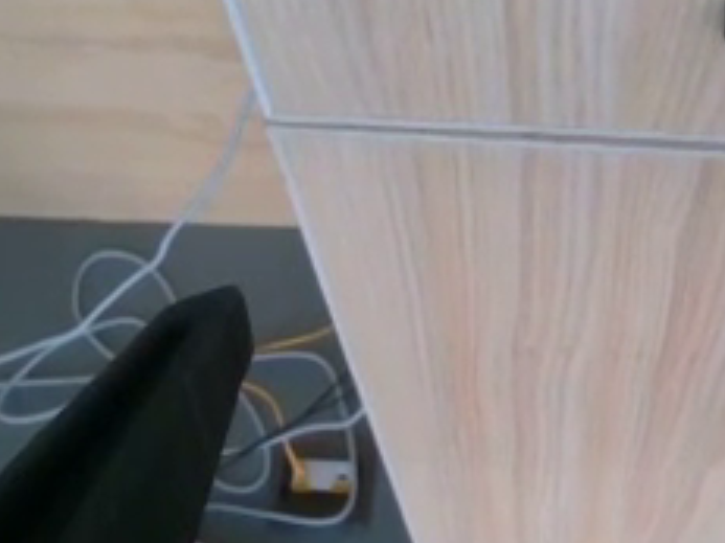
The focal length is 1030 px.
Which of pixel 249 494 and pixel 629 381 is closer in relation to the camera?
pixel 629 381

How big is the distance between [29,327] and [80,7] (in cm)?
38.6

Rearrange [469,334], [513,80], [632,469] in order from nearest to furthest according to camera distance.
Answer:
1. [513,80]
2. [469,334]
3. [632,469]

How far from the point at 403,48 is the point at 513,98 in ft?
0.13

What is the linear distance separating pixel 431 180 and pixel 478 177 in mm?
18

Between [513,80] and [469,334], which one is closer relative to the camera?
[513,80]

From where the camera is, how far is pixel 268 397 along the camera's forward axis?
1.15 m

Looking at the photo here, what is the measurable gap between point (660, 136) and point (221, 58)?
74.0cm

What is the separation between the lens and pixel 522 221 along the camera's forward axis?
401mm

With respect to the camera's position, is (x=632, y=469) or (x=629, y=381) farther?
(x=632, y=469)

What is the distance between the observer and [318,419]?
1.12 metres

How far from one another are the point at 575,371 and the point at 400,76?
0.22m

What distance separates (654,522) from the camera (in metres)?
0.70

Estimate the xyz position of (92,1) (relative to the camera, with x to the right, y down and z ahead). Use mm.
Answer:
(-228, -236, 1003)

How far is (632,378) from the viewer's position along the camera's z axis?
1.664ft

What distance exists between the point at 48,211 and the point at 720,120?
1056mm

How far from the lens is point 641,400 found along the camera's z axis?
20.79 inches

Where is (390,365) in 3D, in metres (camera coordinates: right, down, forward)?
(0.016, 0.047, 0.521)

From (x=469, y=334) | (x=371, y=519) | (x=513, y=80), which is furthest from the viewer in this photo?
(x=371, y=519)

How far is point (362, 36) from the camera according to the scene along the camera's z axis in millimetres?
332

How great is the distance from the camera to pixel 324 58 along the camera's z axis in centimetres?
34.2

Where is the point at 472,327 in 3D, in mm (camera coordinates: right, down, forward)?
(52, 26, 476)

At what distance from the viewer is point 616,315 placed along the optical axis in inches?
17.94
